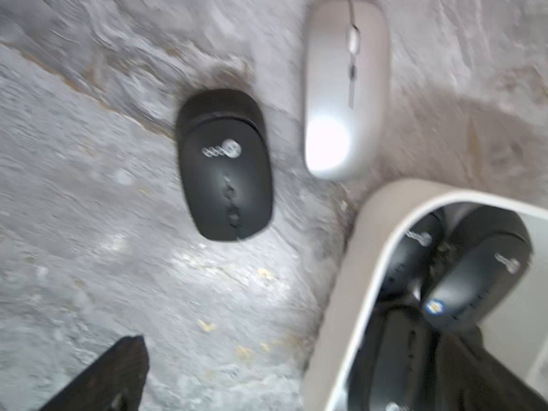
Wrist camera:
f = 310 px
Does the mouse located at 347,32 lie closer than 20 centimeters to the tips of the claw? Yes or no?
yes
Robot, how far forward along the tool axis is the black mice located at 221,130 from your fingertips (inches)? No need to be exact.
4 inches
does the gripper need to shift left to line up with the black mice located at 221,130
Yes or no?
yes
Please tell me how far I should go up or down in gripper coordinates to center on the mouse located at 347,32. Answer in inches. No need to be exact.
3 inches up
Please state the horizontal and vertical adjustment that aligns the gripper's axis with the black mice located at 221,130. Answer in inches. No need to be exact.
2 inches left; 1 inch up
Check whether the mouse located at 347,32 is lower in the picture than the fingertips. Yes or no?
no
